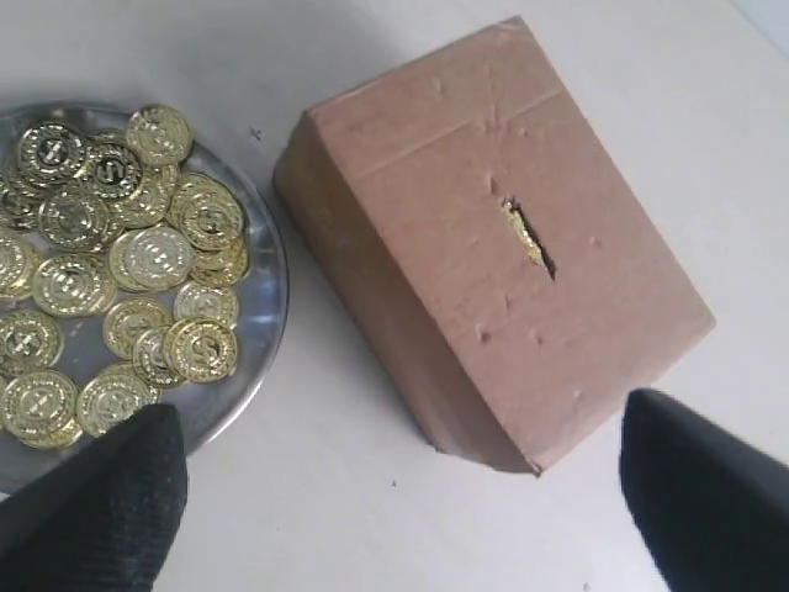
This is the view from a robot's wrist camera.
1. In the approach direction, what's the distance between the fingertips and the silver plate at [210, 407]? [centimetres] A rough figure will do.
roughly 18 centimetres
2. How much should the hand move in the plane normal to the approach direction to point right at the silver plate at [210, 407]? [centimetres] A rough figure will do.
left by 10 centimetres / down by 11 centimetres
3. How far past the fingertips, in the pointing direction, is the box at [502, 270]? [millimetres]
roughly 163 millimetres
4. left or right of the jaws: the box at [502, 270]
right
